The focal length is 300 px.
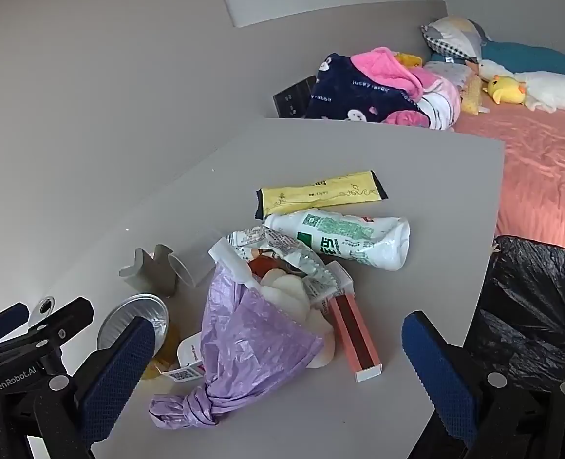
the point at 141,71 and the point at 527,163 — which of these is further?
the point at 527,163

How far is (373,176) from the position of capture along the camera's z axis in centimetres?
34.3

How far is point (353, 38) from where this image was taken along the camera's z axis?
838 millimetres

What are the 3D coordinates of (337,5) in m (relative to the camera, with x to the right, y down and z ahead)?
(0.177, -0.705, 0.739)

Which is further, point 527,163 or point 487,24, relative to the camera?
point 487,24

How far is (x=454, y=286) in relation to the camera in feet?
0.713

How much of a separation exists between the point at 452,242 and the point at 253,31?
22.83 inches

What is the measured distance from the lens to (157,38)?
1.330 feet

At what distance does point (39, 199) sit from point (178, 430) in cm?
37.6

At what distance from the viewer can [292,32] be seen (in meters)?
0.636

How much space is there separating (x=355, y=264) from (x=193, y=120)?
16.21 inches

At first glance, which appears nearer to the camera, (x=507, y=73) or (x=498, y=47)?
(x=507, y=73)

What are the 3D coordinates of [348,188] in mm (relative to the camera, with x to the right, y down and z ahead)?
(73, -45, 328)

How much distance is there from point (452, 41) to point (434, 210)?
5.540ft

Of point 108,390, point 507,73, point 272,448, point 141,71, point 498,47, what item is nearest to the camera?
point 108,390

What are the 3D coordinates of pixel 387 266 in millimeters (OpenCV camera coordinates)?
(84, 30, 229)

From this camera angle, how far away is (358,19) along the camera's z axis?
0.836 meters

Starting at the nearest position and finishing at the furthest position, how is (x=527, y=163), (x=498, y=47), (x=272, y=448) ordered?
(x=272, y=448) → (x=527, y=163) → (x=498, y=47)

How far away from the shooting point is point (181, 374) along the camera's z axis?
0.207 metres

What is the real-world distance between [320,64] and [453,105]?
47.0 centimetres

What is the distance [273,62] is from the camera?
24.30 inches

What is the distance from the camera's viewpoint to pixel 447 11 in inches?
72.73

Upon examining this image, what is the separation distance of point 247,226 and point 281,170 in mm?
123
